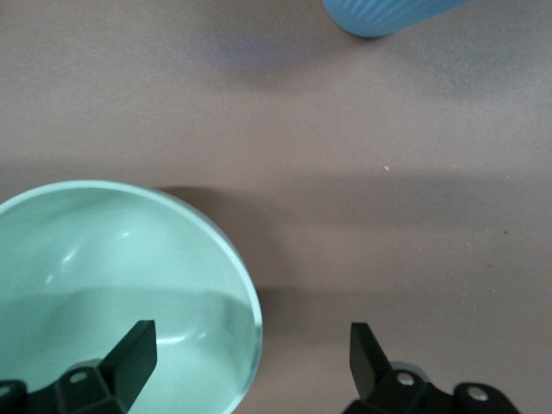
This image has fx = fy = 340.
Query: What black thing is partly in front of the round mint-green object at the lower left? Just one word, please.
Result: Gripper
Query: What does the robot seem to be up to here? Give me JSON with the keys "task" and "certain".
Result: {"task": "possibly getting ready to pick up or move dishes", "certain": false}
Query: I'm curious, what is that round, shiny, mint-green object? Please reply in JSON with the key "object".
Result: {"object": "bowl"}
Query: Give me the range from the camera to the point at <21, 368>. In centimeters, please.
Result: 16.2
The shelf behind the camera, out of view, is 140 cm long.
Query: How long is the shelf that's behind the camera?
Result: The shelf is 140 cm long.
